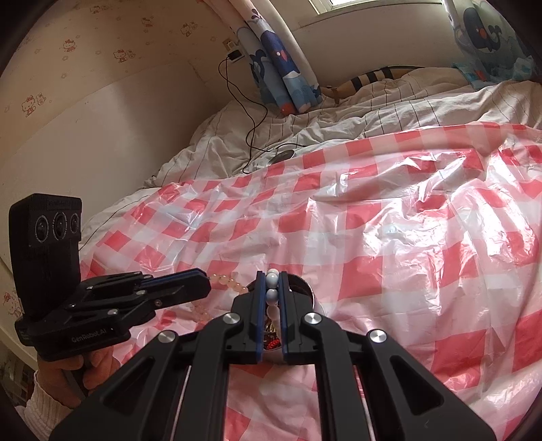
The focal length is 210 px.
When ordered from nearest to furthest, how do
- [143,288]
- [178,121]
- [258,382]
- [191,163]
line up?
1. [143,288]
2. [258,382]
3. [191,163]
4. [178,121]

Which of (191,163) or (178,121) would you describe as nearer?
(191,163)

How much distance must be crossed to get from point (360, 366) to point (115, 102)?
42.26 inches

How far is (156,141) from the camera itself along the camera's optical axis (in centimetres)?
78.2

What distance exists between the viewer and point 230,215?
472 millimetres

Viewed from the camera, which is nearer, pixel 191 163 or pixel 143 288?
pixel 143 288

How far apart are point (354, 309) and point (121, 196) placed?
861mm

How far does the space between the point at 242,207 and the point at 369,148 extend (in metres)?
0.32

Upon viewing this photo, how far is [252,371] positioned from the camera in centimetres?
19.6

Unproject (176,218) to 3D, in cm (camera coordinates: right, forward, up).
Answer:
(-25.4, 51.4, 2.4)

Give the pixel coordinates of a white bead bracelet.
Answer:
(271, 294)

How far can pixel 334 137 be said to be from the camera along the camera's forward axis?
1.843 ft

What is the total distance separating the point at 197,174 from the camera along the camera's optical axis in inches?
27.09

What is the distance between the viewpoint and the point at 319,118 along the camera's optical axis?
0.67m

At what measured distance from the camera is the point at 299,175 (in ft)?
1.47

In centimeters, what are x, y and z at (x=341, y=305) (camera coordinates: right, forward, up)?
(7.7, 21.2, -8.6)

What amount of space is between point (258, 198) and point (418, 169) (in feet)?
1.11

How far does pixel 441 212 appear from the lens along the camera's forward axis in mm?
221
